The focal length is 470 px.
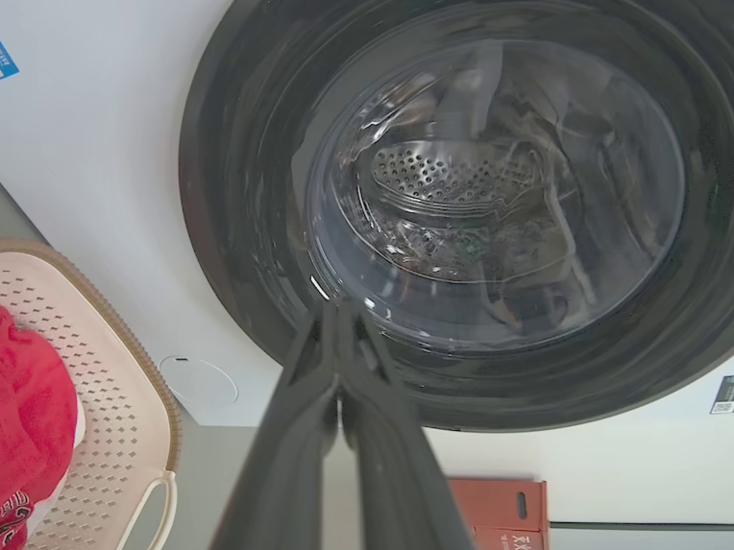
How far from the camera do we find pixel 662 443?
4.095 ft

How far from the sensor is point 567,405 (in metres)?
0.476

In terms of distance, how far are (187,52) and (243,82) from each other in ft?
0.177

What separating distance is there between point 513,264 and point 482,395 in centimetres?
14.0

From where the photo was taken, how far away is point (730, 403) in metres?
0.487

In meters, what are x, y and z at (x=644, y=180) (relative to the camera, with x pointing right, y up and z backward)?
(0.212, 0.073, -0.360)

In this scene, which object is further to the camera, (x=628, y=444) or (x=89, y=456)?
(x=628, y=444)

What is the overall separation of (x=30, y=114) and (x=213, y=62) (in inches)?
8.04

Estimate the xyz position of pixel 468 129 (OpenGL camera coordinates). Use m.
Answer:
(0.082, 0.119, -0.375)

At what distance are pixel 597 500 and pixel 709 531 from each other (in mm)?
367

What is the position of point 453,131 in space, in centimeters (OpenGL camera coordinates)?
(7.1, 11.8, -37.8)

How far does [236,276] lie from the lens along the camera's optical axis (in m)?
0.436

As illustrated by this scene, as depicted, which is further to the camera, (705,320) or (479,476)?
(479,476)

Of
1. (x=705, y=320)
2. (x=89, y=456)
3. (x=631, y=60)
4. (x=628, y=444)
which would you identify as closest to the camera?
(x=631, y=60)

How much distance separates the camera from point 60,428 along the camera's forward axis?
0.423 meters

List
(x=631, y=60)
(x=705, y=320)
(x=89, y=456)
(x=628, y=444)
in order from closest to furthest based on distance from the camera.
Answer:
(x=631, y=60)
(x=705, y=320)
(x=89, y=456)
(x=628, y=444)

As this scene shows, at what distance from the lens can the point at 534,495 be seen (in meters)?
1.492

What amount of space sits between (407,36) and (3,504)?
0.489m

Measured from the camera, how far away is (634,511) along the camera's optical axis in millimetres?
1519

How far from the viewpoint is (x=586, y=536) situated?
1668 millimetres

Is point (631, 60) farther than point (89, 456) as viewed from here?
No

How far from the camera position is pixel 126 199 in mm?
428

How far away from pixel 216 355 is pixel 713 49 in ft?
1.793
